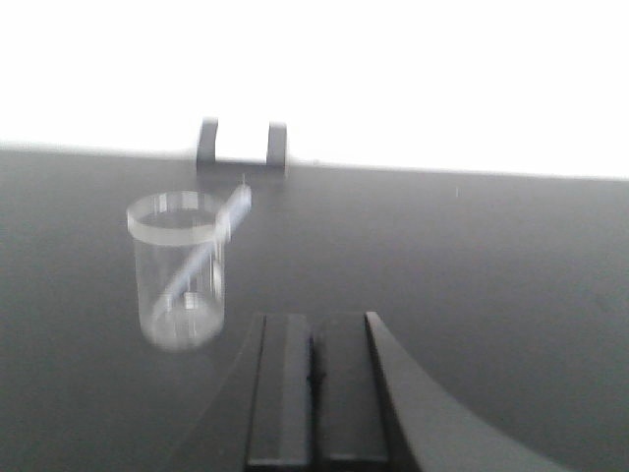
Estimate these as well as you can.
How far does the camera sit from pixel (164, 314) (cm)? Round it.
approximately 38 cm
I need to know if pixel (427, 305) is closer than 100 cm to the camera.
yes
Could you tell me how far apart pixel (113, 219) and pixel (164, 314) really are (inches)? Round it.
approximately 11 in
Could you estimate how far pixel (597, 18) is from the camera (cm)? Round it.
approximately 81 cm
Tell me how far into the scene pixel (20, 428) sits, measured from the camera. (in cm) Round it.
approximately 32 cm
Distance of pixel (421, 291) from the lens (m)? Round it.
approximately 0.50 m
